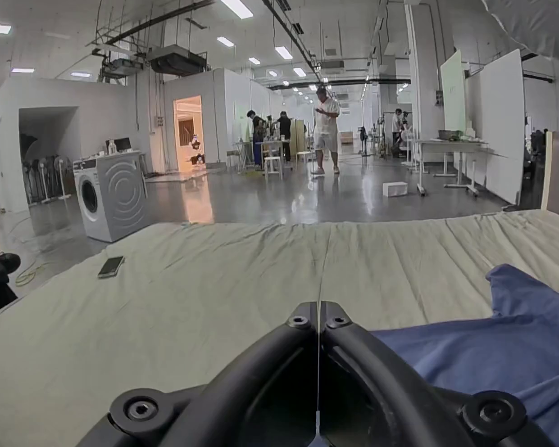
Operator: From the camera's point of view, is the spot at x=420, y=137 more than 800 cm away?
[A] No
[B] Yes
Robot: A
Operator: hey which is further back, the spot at x=130, y=367 or the spot at x=398, y=22
[A] the spot at x=398, y=22
[B] the spot at x=130, y=367
Robot: A
Operator: Give the depth of the spot at x=140, y=196 relative to the camera.
[A] 252 cm
[B] 127 cm
[C] 502 cm
Robot: A
Operator: What's the depth of the spot at x=209, y=196 in this frame?
[A] 250 cm
[B] 425 cm
Robot: B
Operator: Along the viewing direction, how far away is the spot at x=496, y=277?
[A] 24 cm
[B] 44 cm
Robot: B
